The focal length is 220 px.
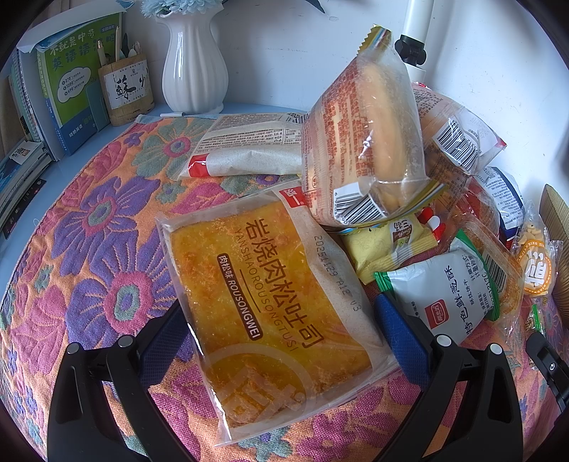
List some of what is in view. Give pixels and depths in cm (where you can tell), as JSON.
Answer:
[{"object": "green-white biscuit packet", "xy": [452, 299], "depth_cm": 8.7}, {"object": "clear bread packet", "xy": [363, 135]}, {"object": "white vase", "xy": [194, 68], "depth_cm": 18.7}, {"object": "flat orange meat-floss toast packet", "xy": [270, 295], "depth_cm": 8.8}, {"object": "yellow packet", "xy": [388, 249], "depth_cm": 11.4}]

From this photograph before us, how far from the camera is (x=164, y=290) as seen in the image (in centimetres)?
10.7

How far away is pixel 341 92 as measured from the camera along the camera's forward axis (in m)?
0.070

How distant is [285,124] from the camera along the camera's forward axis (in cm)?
15.4

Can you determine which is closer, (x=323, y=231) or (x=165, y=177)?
(x=323, y=231)

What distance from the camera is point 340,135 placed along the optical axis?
0.248ft

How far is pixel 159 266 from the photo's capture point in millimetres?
116

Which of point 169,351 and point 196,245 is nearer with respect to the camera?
point 169,351

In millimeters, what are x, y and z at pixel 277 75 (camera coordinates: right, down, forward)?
(-10, -228, 254)

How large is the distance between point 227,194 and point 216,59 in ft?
0.657

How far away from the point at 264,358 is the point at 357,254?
0.240 ft

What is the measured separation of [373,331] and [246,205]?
8.6 centimetres

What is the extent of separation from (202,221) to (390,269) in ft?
0.342

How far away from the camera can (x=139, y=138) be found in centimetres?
19.7

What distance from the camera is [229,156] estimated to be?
144 mm

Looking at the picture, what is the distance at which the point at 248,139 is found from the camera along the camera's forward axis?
0.149m

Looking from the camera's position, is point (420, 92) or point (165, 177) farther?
point (165, 177)

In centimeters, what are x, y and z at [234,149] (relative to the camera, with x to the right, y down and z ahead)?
(-3.6, -6.1, 14.5)
